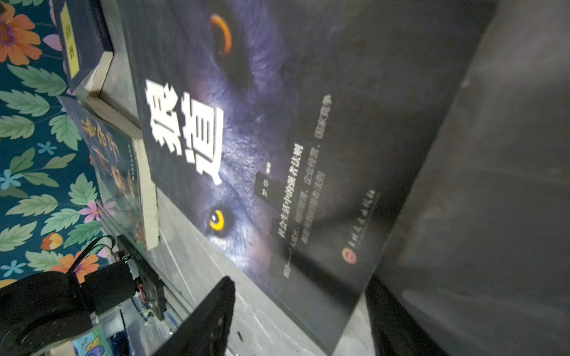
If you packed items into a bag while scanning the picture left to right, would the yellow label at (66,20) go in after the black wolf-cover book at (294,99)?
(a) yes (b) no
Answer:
b
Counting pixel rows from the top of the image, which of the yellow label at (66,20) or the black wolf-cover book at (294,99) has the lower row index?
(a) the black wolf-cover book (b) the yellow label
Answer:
b
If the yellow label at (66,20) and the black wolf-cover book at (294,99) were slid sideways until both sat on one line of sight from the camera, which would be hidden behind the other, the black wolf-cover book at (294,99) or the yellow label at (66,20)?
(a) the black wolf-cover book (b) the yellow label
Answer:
b
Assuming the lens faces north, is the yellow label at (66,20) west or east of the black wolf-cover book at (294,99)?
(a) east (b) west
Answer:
b
